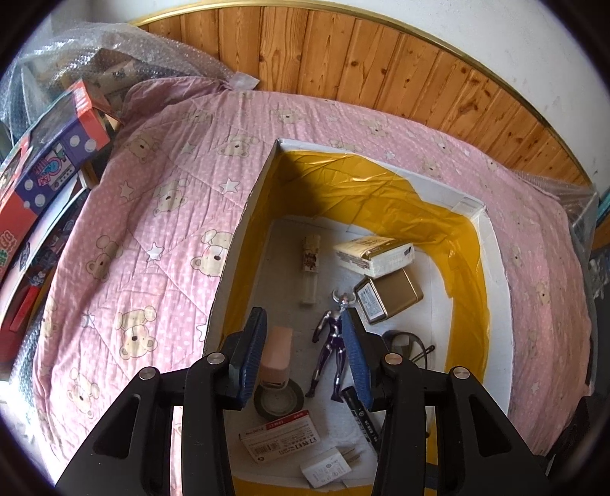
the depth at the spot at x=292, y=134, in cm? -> 36.5
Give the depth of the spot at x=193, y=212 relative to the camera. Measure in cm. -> 27.6
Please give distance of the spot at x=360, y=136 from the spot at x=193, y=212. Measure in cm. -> 32.0
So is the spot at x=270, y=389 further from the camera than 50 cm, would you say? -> no
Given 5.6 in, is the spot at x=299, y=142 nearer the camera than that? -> no
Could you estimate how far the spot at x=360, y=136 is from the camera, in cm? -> 39.3
